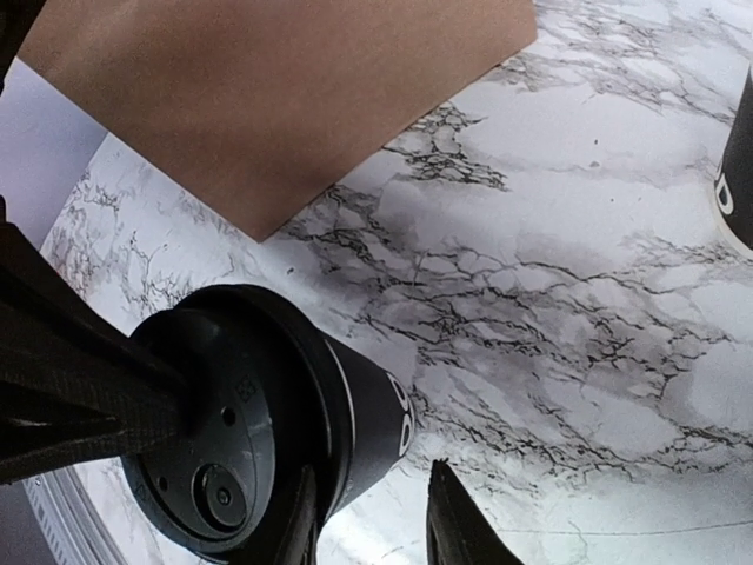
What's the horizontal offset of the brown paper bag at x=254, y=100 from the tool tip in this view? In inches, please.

The lateral move that lines the hand up with the brown paper bag at x=254, y=100 is 2.4 inches left.

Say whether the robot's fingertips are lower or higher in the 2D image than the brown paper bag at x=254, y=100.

In the 2D image, the robot's fingertips appear lower than the brown paper bag at x=254, y=100.

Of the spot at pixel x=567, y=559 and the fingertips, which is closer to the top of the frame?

The fingertips are nearer the top of the frame than the spot at pixel x=567, y=559.

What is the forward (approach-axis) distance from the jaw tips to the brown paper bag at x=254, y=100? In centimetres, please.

The forward offset of the brown paper bag at x=254, y=100 from the gripper's fingertips along the approach axis is 16.4 centimetres.

